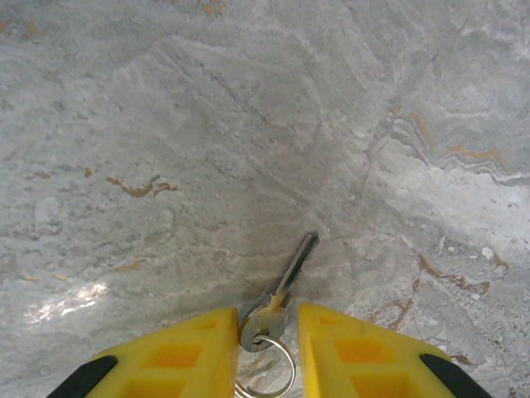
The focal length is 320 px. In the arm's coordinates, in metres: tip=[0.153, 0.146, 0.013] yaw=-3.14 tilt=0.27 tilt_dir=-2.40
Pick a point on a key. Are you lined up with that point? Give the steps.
Key: at (266, 319)
Going straight down, the gripper lands at: (268, 318)
Offset right in the image ≈ 0.000 m
Offset up in the image ≈ -0.001 m
Image right, in the arm's axes = (cos(yaw), sin(yaw)) = (cos(-3.14), sin(-3.14)) = (-1.000, -0.002)
Image up, in the arm's axes = (-sin(yaw), cos(yaw)) = (0.002, -1.000)
Move = offset right × image right + offset up × image up = 0.000 × (-1.000, -0.002) + (-0.001) × (0.002, -1.000) = (0.000, 0.001) m
Target = tip + move = (0.153, 0.146) + (0.000, 0.001) = (0.153, 0.147) m
Length of the move = √(0.000² + 0.001²) = 0.001 m
Lined up (within 0.02 m)? 0.001 < 0.02, so yes
